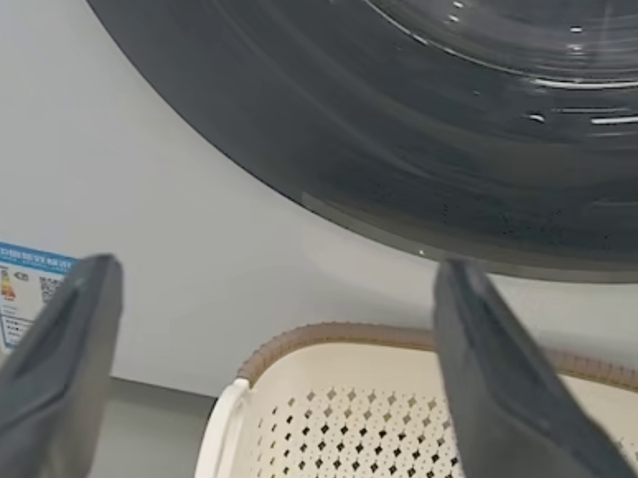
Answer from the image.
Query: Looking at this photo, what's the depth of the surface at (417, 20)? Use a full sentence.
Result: The distance between the camera and the surface at (417, 20) comes out to 37cm.
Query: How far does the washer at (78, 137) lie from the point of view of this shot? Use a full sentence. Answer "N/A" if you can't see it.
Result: Looking through the camera, the washer at (78, 137) is about 43cm away.
